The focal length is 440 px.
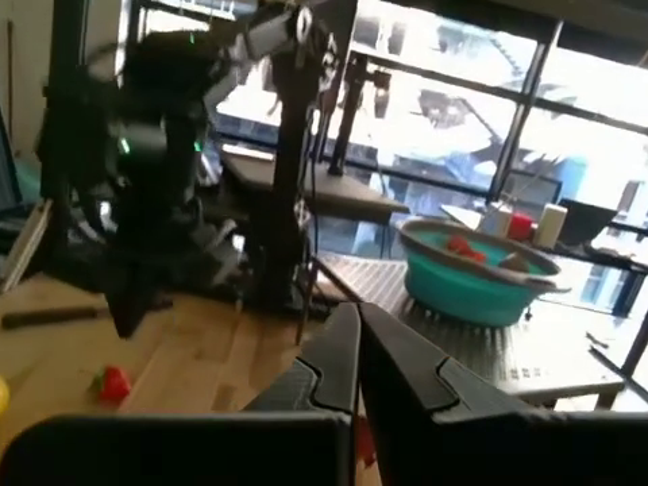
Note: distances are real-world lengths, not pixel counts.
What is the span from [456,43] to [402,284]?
325.6 centimetres

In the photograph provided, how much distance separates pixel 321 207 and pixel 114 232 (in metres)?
0.821

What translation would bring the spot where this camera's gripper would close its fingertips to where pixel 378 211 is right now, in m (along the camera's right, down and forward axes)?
(0.136, -0.104, 1.069)

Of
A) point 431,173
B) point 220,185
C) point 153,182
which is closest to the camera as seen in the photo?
point 153,182

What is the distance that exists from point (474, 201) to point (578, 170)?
83.8 cm

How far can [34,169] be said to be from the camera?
3233 millimetres

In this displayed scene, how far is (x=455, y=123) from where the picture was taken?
11.039 ft

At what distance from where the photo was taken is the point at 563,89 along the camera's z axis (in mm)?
3346

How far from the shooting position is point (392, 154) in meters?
3.421

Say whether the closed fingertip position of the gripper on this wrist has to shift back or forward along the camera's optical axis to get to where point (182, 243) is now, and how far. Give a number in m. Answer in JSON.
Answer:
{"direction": "forward", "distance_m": 0.267}

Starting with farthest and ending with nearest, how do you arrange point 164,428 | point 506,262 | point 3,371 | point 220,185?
point 220,185 > point 506,262 > point 3,371 > point 164,428

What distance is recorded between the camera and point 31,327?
0.525m

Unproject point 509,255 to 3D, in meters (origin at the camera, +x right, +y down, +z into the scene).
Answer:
(0.230, 0.016, 0.542)

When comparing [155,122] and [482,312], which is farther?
[482,312]

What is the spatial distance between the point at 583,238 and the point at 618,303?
136.8 cm

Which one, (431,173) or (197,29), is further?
(431,173)

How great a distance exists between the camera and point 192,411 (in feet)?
1.489

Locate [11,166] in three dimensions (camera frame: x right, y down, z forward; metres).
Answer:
(-2.190, -0.534, 3.024)

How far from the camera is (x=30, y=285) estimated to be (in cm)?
61.8

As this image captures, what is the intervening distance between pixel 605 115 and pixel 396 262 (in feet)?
11.710

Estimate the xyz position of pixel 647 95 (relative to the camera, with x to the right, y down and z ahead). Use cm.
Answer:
(249.2, -114.1, 335.4)

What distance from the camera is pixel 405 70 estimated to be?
330.5cm

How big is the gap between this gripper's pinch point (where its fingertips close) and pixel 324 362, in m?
0.038

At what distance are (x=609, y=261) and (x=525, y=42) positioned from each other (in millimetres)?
1844

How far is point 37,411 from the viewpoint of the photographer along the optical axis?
0.404 m

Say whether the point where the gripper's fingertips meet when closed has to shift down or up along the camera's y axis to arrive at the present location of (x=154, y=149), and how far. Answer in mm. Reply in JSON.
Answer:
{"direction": "up", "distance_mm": 91}

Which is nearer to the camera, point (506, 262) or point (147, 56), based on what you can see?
point (147, 56)
